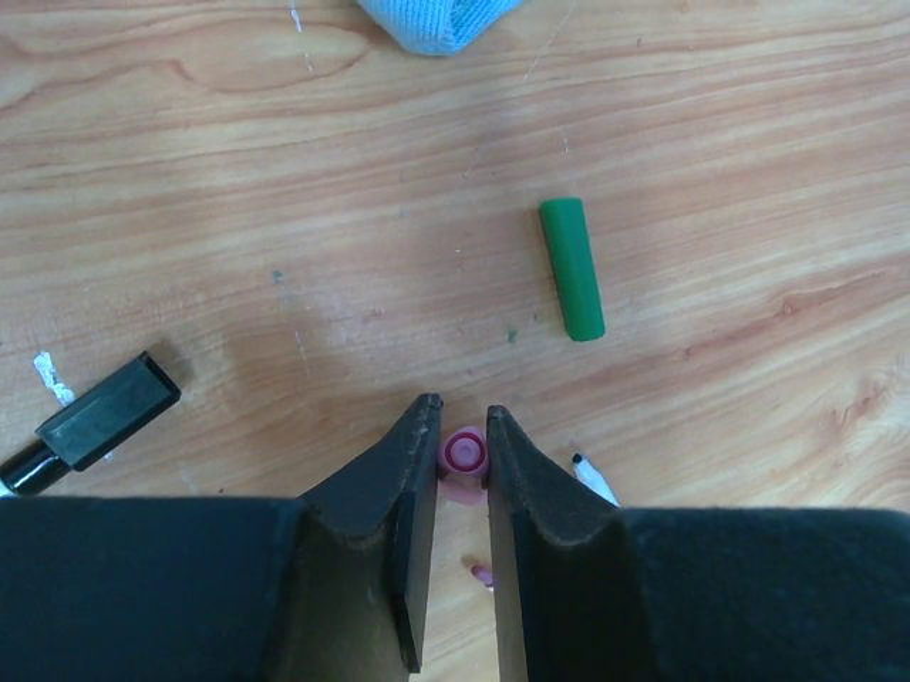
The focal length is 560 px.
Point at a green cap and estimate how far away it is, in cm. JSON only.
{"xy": [560, 213], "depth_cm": 15.4}
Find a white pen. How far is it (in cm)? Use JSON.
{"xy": [583, 468], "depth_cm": 17.0}
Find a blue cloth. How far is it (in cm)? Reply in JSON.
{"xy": [428, 27], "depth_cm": 12.5}
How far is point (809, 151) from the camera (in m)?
0.210
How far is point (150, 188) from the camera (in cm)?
11.9
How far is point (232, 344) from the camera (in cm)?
13.0
